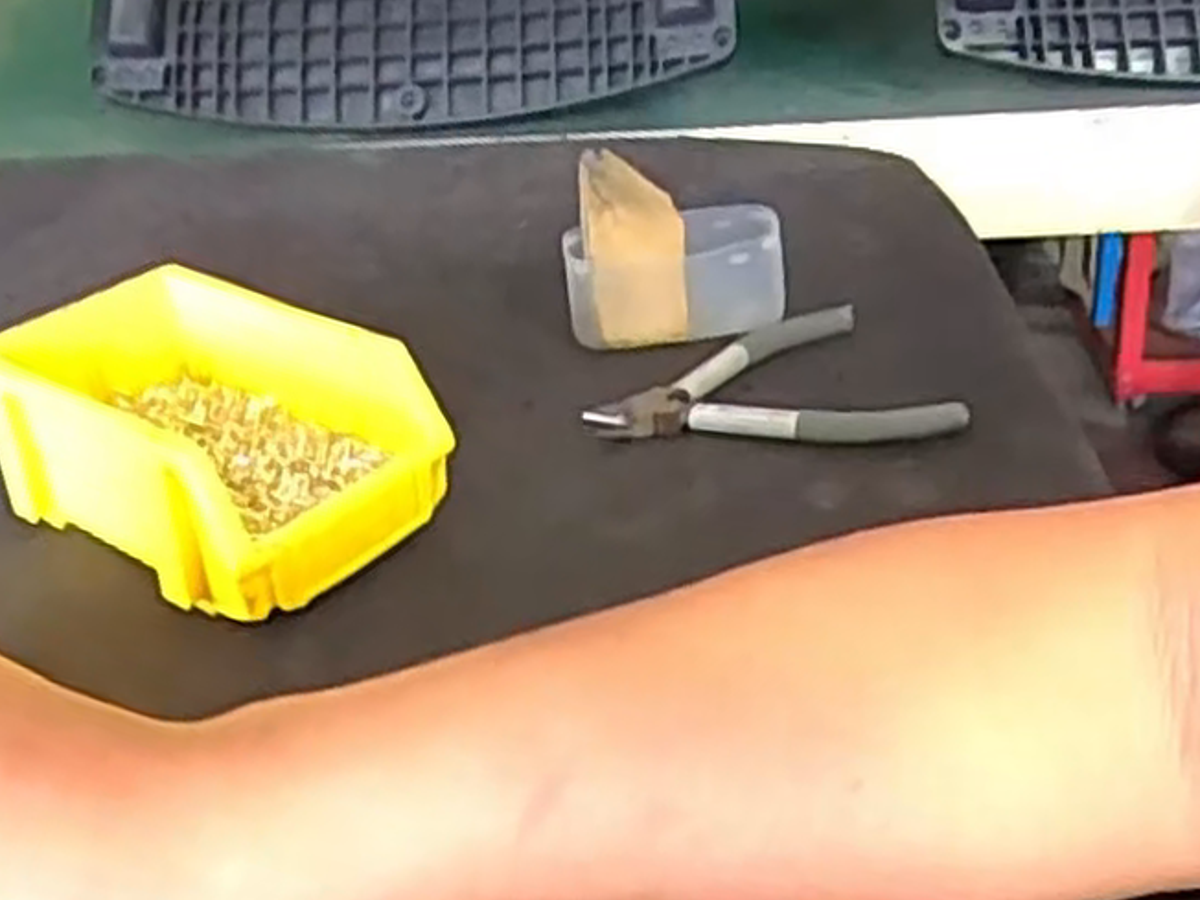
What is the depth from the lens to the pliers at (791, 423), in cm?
58.2
